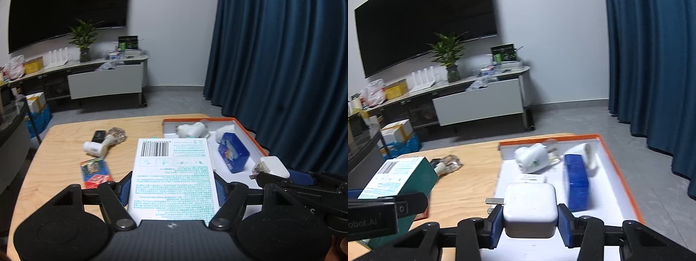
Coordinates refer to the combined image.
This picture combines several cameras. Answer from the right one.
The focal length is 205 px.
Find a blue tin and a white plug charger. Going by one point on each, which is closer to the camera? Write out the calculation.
Blue tin: at (575, 182), depth ≈ 31.3 cm
White plug charger: at (530, 209), depth ≈ 12.0 cm
Comparison: 12.0 < 31.3
Closer to the camera: white plug charger
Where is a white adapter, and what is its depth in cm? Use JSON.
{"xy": [532, 157], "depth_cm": 41.2}
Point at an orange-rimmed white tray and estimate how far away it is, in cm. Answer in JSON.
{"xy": [610, 199], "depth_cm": 34.8}
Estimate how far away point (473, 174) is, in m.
0.462
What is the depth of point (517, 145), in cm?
47.4
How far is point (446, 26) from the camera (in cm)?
134.2
